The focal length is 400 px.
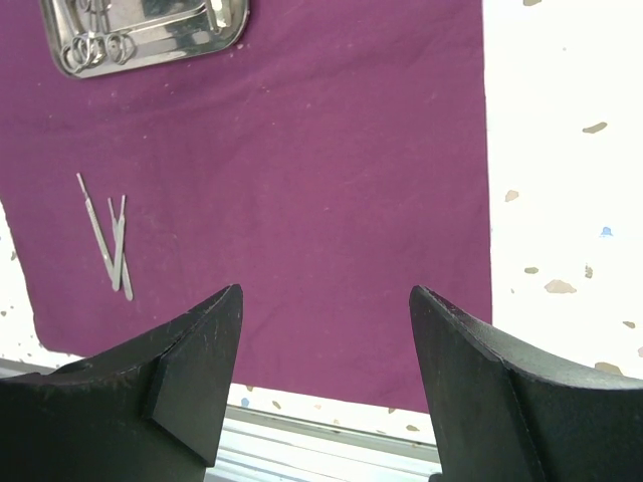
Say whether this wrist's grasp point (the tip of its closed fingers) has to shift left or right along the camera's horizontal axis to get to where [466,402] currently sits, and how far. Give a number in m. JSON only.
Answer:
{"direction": "right", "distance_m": 0.033}

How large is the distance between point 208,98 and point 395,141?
0.179 meters

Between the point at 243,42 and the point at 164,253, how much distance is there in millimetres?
233

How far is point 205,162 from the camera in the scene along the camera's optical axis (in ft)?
1.240

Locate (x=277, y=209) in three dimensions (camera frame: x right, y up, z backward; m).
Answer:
(-0.047, 0.034, -0.360)

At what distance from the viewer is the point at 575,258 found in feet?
0.901

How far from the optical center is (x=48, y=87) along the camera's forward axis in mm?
437

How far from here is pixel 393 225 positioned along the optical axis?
0.321 meters

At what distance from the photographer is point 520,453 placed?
66 mm

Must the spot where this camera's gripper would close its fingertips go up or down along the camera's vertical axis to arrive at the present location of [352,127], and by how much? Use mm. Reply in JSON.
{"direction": "up", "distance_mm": 113}

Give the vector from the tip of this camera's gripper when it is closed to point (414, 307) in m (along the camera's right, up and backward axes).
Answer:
(0.032, -0.004, 0.005)

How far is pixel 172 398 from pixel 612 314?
301 millimetres

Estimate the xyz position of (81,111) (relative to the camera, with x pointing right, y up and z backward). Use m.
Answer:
(-0.270, 0.148, -0.426)

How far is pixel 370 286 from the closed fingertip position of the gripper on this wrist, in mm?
198

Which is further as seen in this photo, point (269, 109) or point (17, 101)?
point (17, 101)

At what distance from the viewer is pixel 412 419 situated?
36.2cm

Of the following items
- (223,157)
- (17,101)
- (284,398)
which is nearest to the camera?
(223,157)

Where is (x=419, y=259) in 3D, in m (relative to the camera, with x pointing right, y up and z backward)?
(0.073, -0.010, -0.319)

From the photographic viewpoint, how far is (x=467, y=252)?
303 millimetres

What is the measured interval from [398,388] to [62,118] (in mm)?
462

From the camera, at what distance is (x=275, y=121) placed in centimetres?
33.8

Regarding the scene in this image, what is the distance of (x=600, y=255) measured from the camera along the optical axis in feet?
0.880

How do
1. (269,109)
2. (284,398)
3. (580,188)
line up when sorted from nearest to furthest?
1. (580,188)
2. (269,109)
3. (284,398)

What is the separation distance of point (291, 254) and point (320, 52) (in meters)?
0.172

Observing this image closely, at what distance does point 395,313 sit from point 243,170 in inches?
7.40

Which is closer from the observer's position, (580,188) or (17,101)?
(580,188)

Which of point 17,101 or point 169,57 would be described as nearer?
point 169,57
